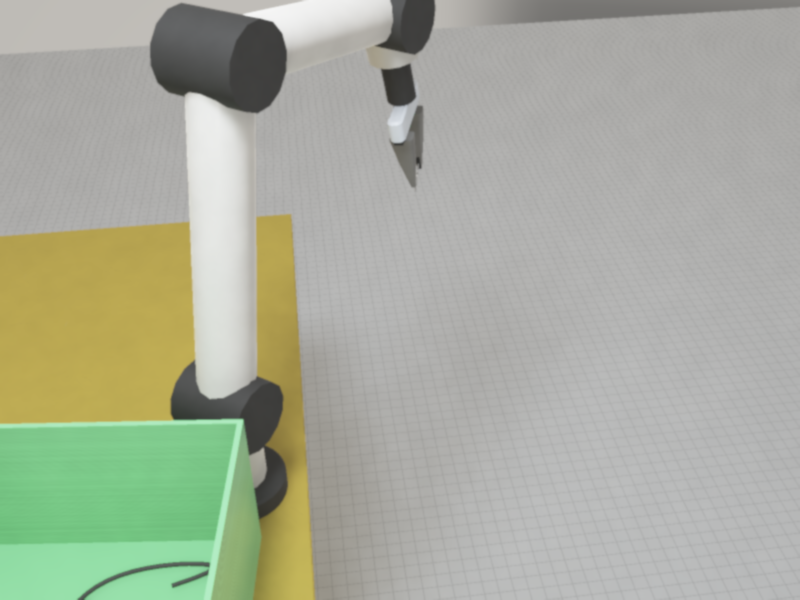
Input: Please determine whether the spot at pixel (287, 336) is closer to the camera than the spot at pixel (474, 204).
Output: yep
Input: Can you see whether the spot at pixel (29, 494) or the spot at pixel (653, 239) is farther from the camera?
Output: the spot at pixel (653, 239)
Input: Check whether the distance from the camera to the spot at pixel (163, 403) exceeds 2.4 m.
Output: nope
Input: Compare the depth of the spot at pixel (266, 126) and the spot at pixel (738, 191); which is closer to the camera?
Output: the spot at pixel (738, 191)
